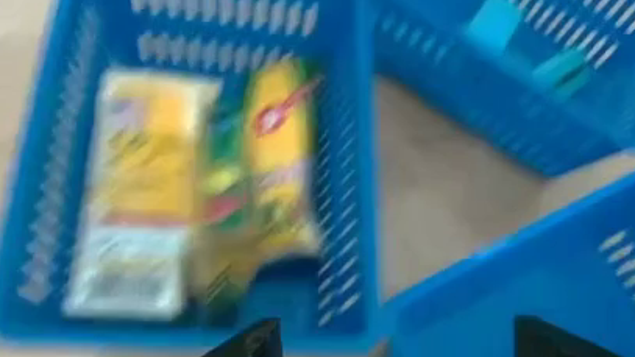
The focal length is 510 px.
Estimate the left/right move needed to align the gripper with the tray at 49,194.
0.110 meters left
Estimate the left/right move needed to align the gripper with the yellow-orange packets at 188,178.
0.071 meters left
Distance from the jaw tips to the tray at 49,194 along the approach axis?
0.066 meters
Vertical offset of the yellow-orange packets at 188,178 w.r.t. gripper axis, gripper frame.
0.014 meters up
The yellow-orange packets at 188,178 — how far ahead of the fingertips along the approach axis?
0.092 meters
